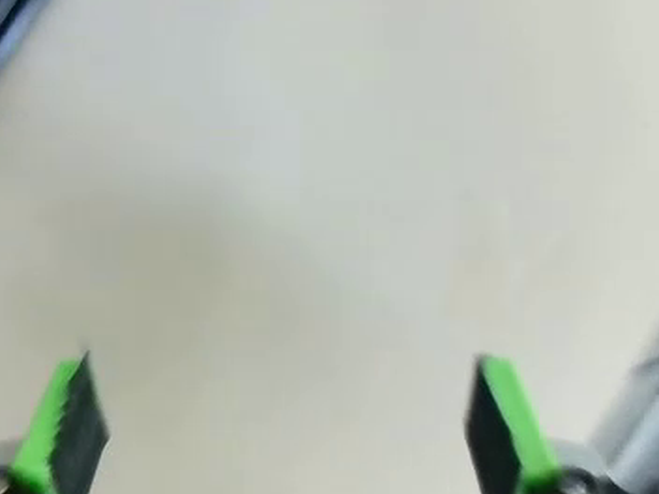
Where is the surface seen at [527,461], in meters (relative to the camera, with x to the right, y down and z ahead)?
(0.035, 0.038, 0.111)

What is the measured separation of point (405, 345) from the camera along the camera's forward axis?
36.8 centimetres

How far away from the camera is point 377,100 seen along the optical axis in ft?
1.091

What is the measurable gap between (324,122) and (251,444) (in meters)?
0.173

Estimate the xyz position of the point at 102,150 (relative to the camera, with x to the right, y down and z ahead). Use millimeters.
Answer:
(-103, -43, 293)

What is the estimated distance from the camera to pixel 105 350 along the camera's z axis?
31.3 centimetres

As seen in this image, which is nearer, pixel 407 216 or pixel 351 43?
pixel 351 43

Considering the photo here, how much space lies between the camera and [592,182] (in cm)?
39.0

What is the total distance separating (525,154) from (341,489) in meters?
0.217

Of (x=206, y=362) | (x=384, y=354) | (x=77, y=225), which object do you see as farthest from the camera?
(x=384, y=354)

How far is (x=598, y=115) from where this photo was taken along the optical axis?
0.382 metres

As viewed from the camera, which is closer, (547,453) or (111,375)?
(547,453)

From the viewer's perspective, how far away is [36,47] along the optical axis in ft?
0.895

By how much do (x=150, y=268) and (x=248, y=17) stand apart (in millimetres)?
127

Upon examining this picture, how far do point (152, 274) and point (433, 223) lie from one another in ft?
0.486

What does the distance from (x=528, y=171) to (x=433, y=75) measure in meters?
0.082

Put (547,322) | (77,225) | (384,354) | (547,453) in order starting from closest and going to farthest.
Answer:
(547,453) → (77,225) → (384,354) → (547,322)

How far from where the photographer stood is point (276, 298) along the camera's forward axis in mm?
337

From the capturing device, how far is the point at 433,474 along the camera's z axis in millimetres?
397

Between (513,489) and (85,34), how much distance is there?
0.849 ft

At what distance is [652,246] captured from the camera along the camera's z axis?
420 millimetres

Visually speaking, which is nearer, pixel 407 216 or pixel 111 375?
pixel 111 375

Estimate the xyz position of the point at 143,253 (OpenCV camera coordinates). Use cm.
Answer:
(-8.7, 0.4, 31.0)
